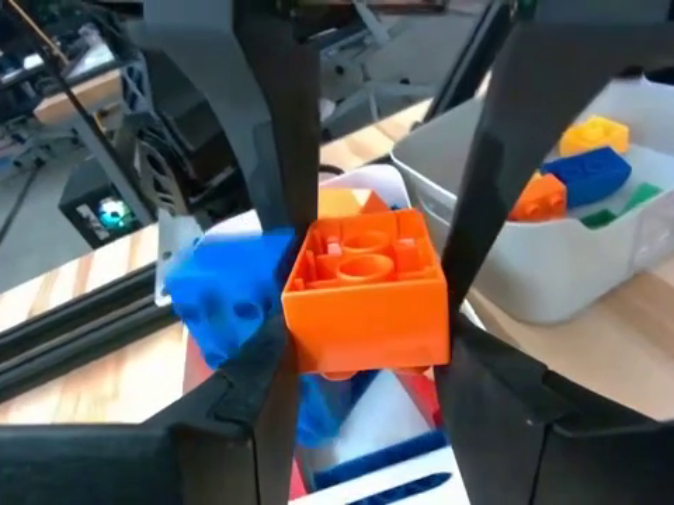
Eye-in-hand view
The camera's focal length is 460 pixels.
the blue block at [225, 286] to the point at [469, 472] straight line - 6.6 cm
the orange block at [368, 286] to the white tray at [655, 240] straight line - 23.5 cm
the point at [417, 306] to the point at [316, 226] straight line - 4.9 cm
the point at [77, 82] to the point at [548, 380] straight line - 174.1 cm
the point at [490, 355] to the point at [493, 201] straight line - 4.2 cm
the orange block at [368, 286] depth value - 8.9 cm
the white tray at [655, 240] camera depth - 25.2 cm
